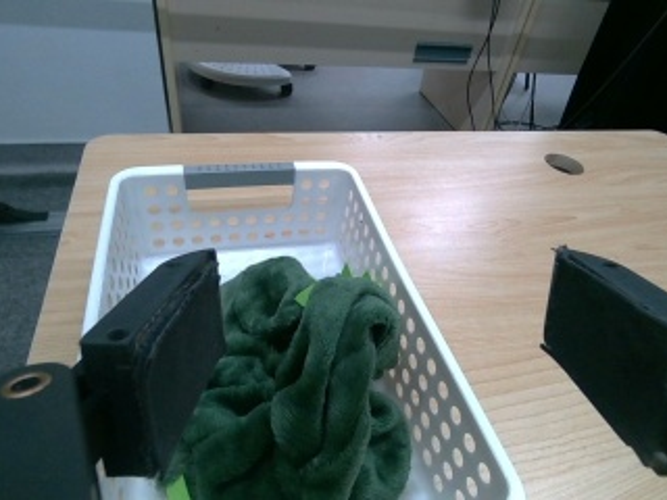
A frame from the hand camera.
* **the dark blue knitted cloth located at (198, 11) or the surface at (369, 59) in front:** not in the image
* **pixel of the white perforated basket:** (334, 196)
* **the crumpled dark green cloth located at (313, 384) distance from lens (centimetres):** 19.3
